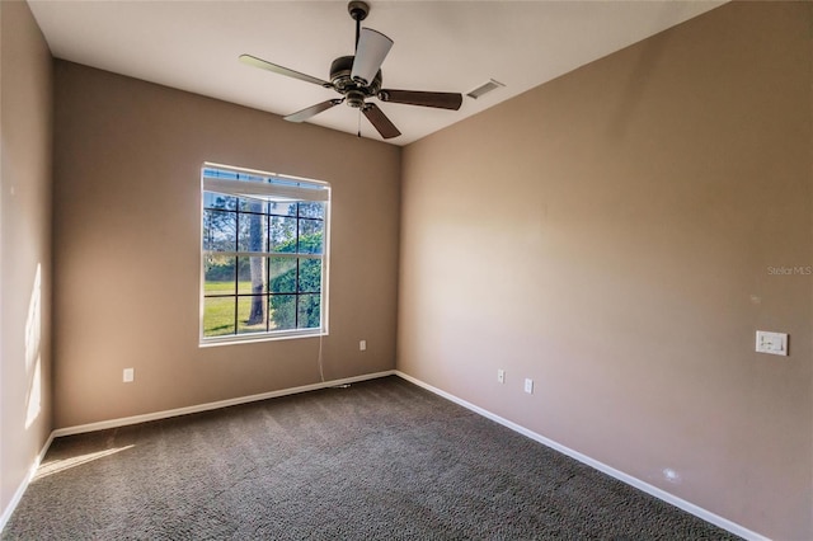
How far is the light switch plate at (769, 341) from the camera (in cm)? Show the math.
Opposite edges: (754, 343), (788, 343)
True size ~ 17.3 cm
Size in the image = 788 - 754 = 34 px
Focal length ~ 370 px
Depth = focal length * true size / size in the image = 370 * 17.3 / 34 = 188.3 cm
